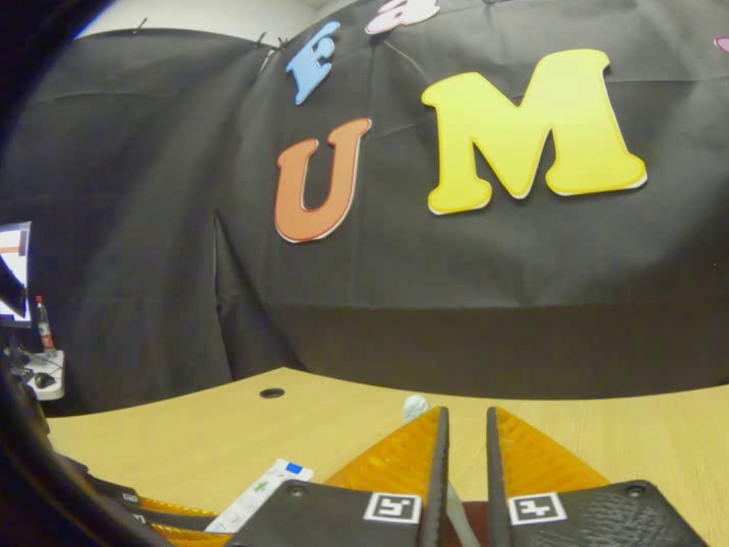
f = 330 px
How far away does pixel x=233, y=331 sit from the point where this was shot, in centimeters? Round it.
Looks like 88 centimeters.

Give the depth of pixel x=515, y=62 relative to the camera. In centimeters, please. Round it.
Roughly 41 centimeters.

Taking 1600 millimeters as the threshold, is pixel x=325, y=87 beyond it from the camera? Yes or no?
no

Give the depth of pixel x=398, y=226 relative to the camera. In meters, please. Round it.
Close to 0.54 meters.

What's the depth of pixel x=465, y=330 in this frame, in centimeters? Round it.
It's roughly 44 centimeters from the lens.

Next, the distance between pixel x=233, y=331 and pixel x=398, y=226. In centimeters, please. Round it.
Roughly 63 centimeters.

